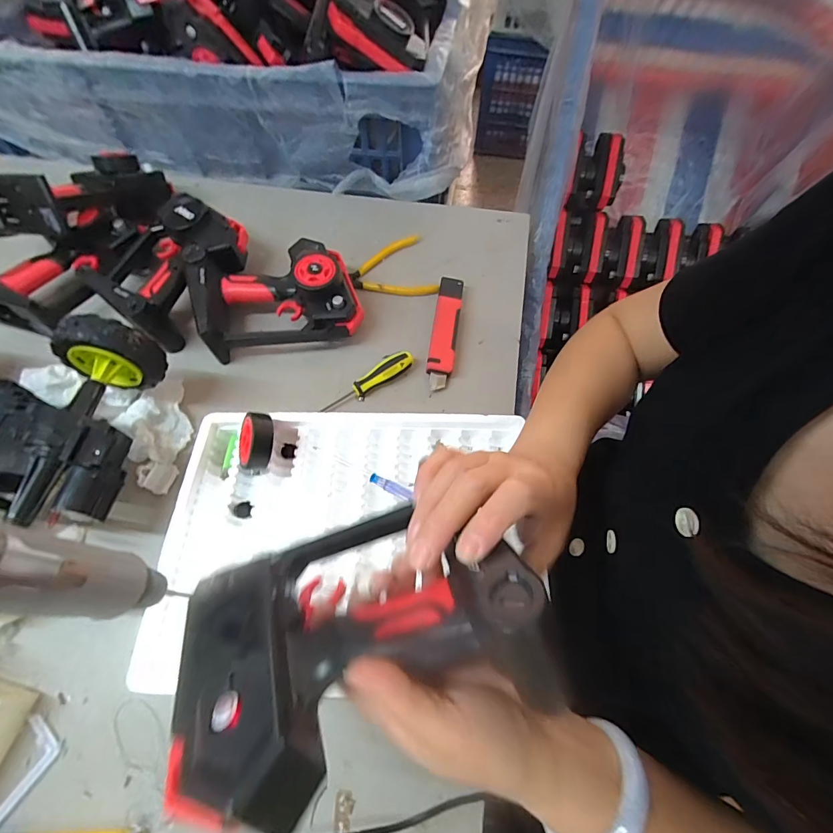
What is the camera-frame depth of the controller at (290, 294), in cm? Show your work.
Edges: (193, 314), (352, 281)
Actual span across the line of sight ≈ 20.6 cm
Span in the image = √((352 − 193)² + (314 − 281)²) = 162 px
Focal length ≈ 410 px
Depth = focal length × actual span ÷ span in the image = 410 × 20.6 ÷ 162 = 52.1 cm
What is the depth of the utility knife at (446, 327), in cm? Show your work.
Edges: (451, 277), (437, 391)
Actual span across the line of sight ≈ 14.8 cm
Span in the image = √((451 − 437)² + (391 − 277)²) = 115 px
Depth = focal length × actual span ÷ span in the image = 410 × 14.8 ÷ 115 = 52.8 cm
